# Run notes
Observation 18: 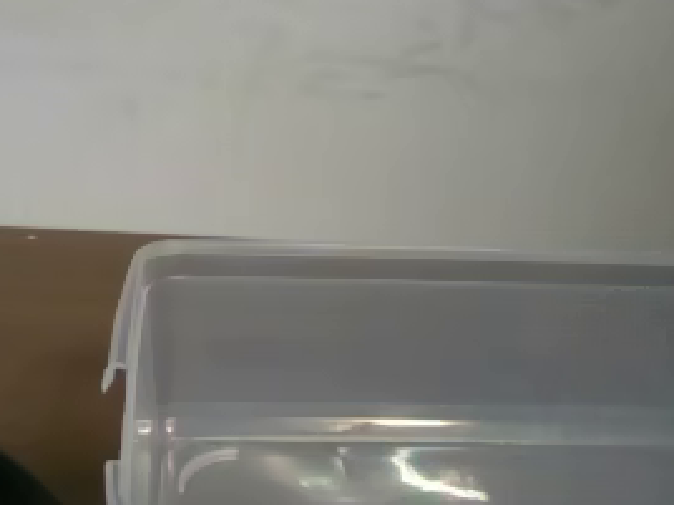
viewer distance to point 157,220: 61.3 cm.
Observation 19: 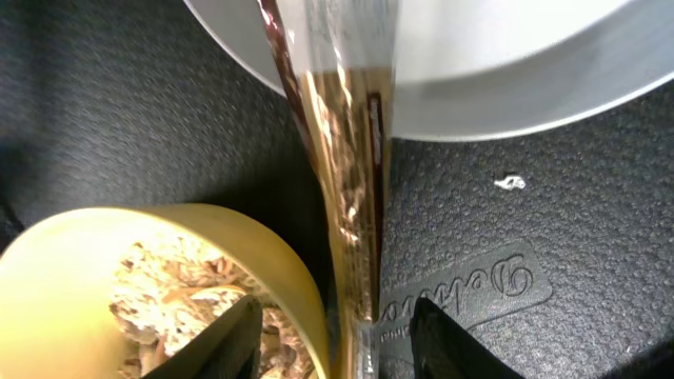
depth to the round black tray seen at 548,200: 11.6 cm.
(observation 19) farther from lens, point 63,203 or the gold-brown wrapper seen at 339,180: Point 63,203.
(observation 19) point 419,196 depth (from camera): 12.5 cm.
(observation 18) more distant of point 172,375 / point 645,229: Point 645,229.
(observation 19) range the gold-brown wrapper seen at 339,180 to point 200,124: 8.6 cm.
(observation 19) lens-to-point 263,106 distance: 12.8 cm.
